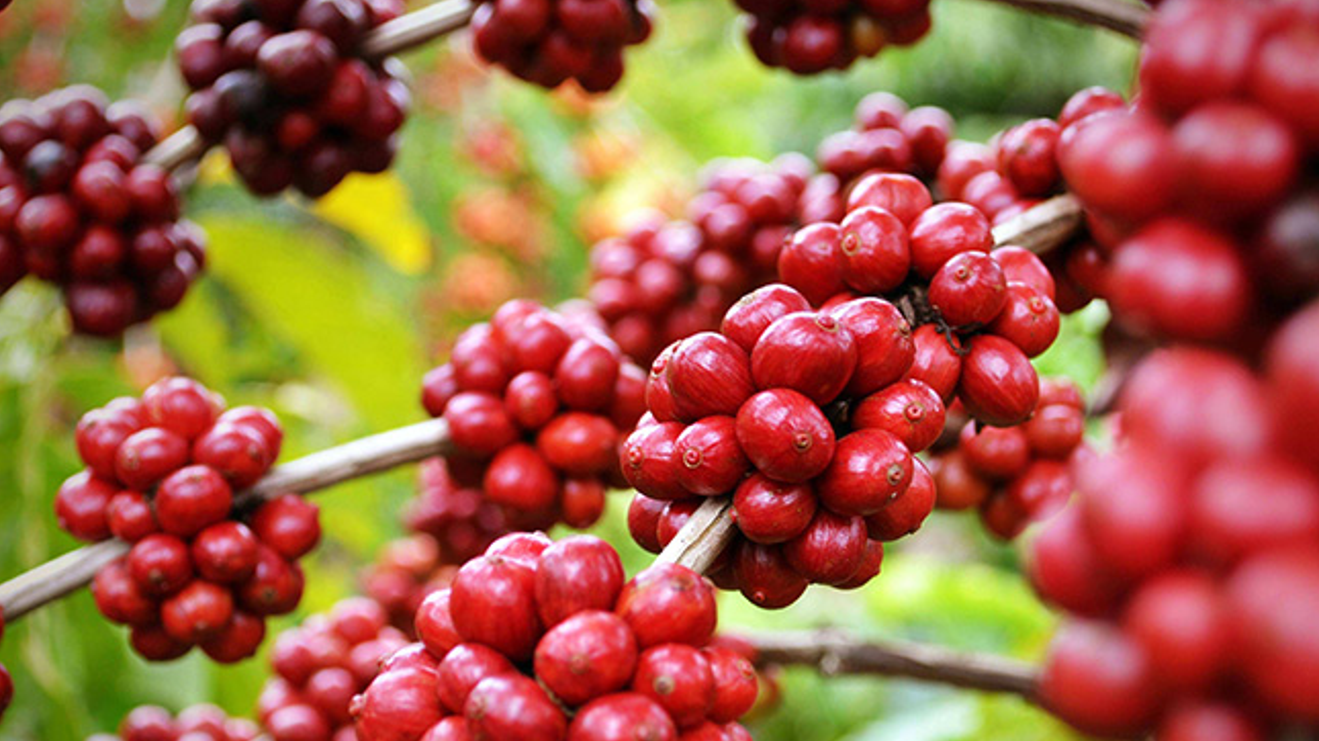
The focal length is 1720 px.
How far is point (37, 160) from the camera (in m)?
0.327
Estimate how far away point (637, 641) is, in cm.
20.2
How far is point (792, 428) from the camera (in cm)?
21.3
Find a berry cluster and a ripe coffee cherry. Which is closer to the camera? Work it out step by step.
Berry cluster: pixel (567, 707), depth ≈ 20.1 cm
Ripe coffee cherry: pixel (1313, 633), depth ≈ 14.8 cm
Comparison: 14.8 < 20.1
Answer: ripe coffee cherry
